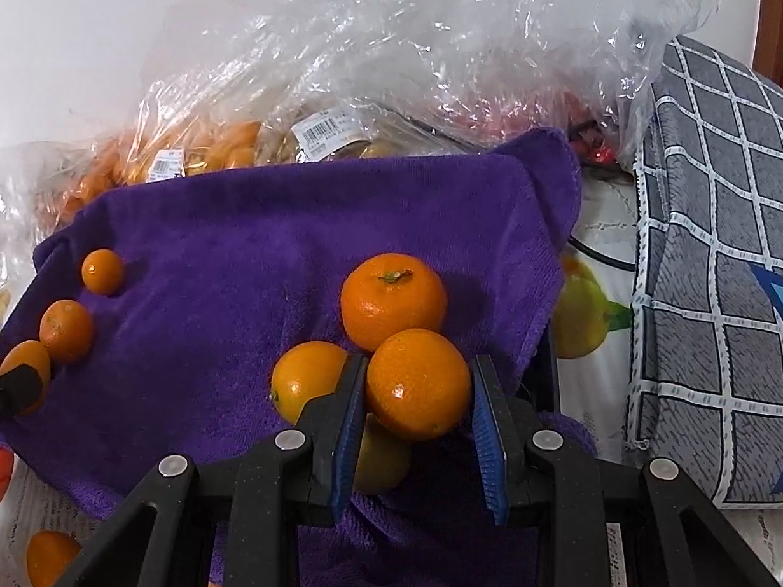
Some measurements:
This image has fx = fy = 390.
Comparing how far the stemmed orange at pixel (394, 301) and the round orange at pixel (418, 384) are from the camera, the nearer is the round orange.
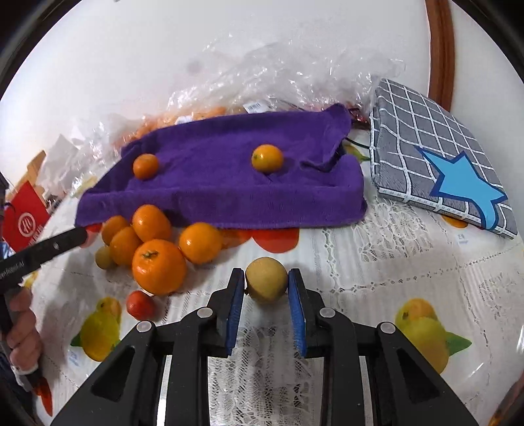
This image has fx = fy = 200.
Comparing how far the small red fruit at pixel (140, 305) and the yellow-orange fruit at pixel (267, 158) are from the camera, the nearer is the small red fruit.
